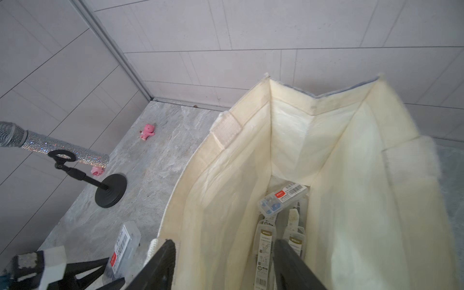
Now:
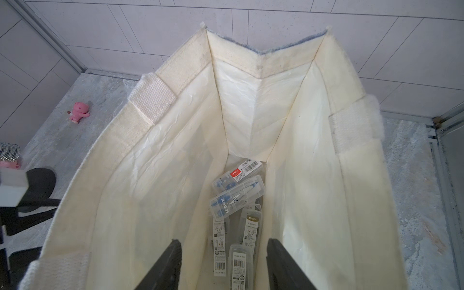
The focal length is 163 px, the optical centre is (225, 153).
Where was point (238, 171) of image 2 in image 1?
[282, 193]
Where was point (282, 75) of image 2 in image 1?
[333, 112]
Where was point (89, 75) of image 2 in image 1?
[155, 102]
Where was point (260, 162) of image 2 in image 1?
[304, 186]
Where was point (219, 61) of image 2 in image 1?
[276, 99]
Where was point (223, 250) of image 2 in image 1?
[266, 268]
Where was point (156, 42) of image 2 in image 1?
[212, 77]
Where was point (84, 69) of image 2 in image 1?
[152, 98]
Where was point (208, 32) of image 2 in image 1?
[270, 80]
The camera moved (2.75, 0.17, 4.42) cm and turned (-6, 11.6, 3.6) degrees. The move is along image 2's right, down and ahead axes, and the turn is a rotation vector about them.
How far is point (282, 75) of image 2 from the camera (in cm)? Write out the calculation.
Match in image 1: (333, 112)
Lens distortion: small, but non-square pixels can throw off triangulation
Depth: about 18.4 cm
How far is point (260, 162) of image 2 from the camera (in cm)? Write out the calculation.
Match in image 1: (304, 186)
Lens distortion: small
Corrected for the turn = (304, 186) rotated by (6, -11.6, -3.6) degrees = (267, 163)
Shift in x = 267 - 260 = 7 px, too small to triangulate
Depth: about 38.9 cm
